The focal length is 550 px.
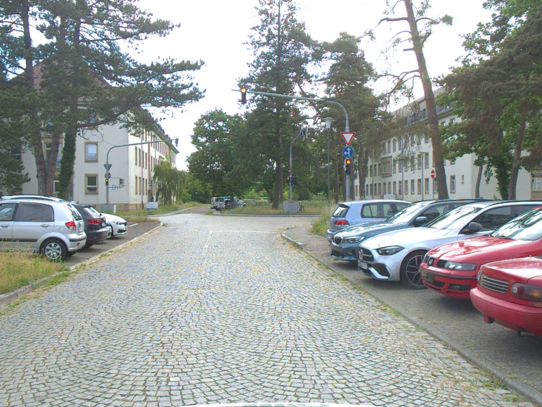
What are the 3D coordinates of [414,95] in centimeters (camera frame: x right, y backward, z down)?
(902, -3464, -649)

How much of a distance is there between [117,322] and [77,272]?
6153 millimetres

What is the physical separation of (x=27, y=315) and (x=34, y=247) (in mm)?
6671

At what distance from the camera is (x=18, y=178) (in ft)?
185

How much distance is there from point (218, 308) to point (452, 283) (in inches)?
129

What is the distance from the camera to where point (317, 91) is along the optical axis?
60.4 m

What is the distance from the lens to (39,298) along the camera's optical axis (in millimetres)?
9068

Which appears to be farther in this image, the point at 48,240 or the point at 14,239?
the point at 48,240

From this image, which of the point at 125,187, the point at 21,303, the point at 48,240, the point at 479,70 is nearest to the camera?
the point at 21,303

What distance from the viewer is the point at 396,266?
9653 mm

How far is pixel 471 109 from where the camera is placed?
18.1 meters

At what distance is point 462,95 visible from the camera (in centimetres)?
1668

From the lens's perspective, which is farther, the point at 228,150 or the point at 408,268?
the point at 228,150

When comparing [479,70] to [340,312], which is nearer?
[340,312]

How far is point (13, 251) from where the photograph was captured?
36.9 ft

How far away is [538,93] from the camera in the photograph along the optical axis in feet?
48.1

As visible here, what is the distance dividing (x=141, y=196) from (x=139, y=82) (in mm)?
38114

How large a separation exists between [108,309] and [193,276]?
3.25 meters

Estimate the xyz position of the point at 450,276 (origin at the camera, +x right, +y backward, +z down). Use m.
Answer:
(2.50, -7.69, 0.97)

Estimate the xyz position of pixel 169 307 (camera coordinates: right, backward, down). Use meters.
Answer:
(-1.43, -7.71, 1.40)

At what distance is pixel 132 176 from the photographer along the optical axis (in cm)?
6420

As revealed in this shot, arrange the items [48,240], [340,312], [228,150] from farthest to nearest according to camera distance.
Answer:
[228,150] → [48,240] → [340,312]

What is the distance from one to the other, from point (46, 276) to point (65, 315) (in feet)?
13.5
